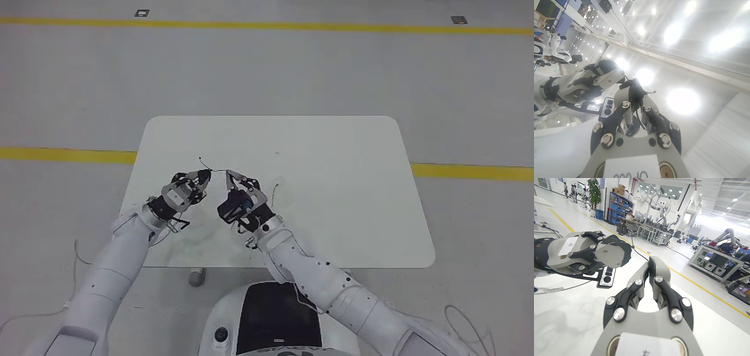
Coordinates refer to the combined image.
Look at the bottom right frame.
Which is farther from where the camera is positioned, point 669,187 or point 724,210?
point 669,187

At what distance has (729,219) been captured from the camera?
15.411 feet

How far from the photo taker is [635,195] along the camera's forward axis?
549.5cm

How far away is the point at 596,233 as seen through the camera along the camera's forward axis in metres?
0.141

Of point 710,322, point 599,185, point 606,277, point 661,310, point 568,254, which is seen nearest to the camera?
point 661,310

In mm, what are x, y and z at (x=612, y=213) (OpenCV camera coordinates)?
(-2008, -2664, 4240)

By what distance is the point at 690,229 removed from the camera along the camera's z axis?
18.853ft

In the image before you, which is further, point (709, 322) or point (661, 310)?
point (709, 322)

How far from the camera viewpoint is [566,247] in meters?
0.124

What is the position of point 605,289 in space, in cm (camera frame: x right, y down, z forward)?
(-20.2, 13.4, 35.4)

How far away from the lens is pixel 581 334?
214mm

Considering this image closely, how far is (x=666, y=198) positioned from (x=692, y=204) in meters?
2.328

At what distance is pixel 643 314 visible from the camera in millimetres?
58

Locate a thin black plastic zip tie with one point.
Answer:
(640,254)

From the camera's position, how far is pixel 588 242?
5.30 inches

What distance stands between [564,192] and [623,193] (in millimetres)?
3886

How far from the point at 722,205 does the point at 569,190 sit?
942.3cm

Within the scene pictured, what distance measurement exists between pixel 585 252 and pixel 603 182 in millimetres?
5645
